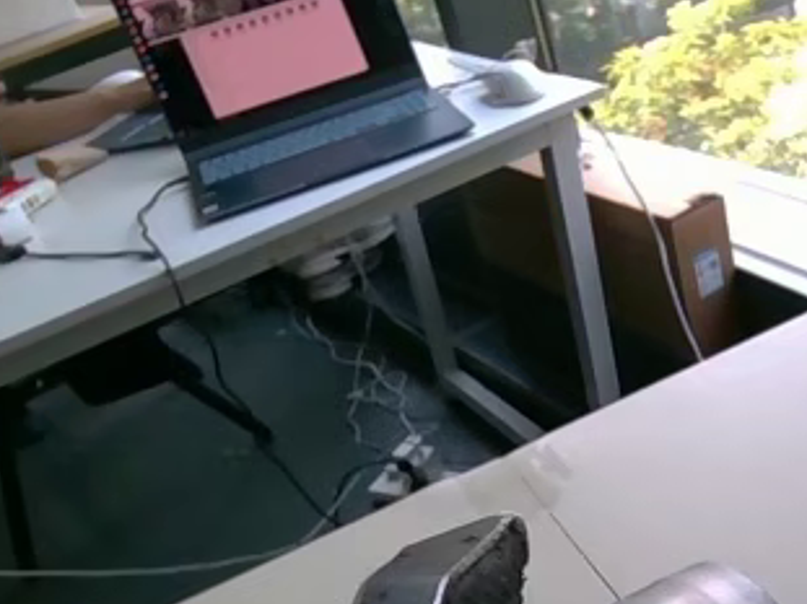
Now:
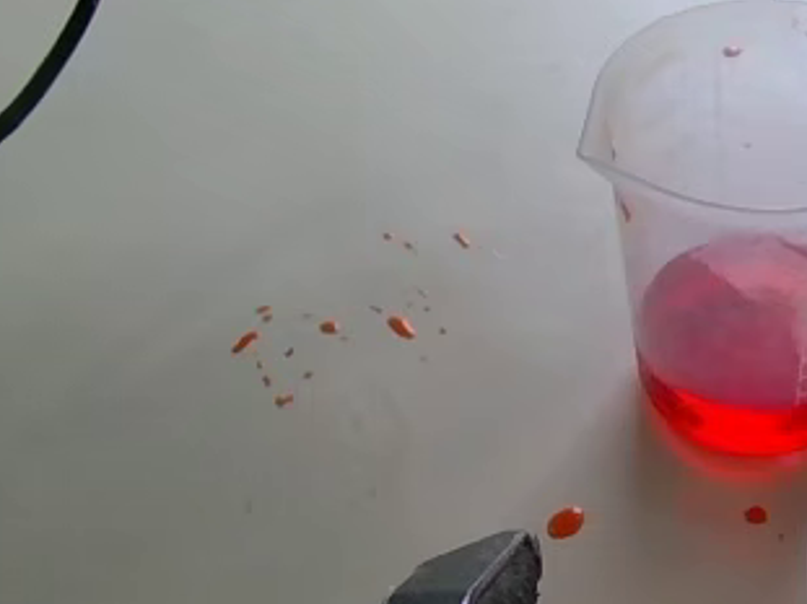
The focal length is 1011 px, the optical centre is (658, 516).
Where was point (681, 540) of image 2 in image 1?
out of view
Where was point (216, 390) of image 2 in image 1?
out of view
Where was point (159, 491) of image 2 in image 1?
out of view
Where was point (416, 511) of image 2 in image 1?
out of view
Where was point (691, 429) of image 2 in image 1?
out of view
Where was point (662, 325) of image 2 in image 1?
out of view
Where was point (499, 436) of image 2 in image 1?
out of view
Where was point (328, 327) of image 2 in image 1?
out of view
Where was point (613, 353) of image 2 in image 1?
out of view
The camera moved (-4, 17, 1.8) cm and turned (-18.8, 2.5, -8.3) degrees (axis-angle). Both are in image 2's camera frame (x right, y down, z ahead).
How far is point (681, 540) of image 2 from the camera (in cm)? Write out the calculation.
In image 1: out of view, so can't triangulate
Estimated depth ≈ 27.3 cm
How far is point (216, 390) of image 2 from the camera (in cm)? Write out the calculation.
In image 1: out of view, so can't triangulate
Estimated depth ≈ 30.8 cm
